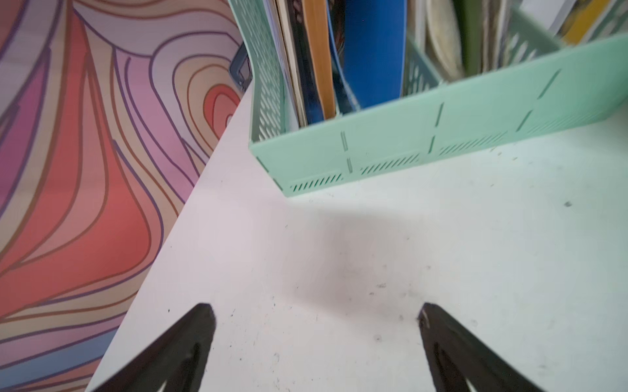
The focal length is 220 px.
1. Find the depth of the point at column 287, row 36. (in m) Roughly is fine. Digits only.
0.16
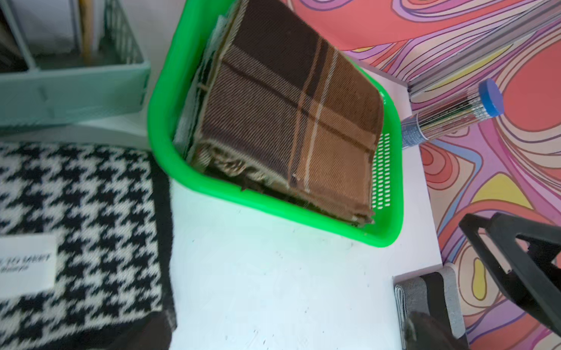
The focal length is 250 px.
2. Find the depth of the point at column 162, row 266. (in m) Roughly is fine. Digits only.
0.25
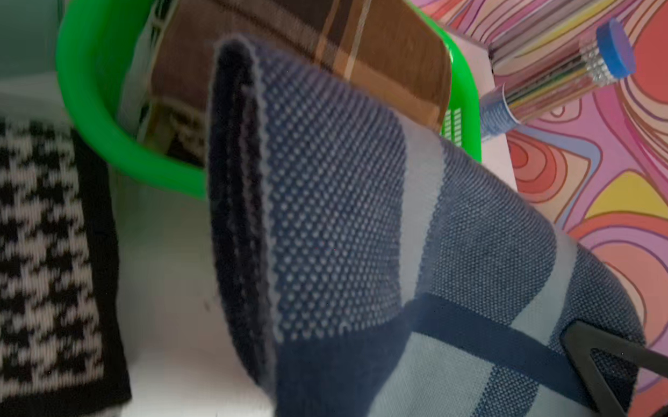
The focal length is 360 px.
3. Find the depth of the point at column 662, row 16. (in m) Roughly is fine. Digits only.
0.58
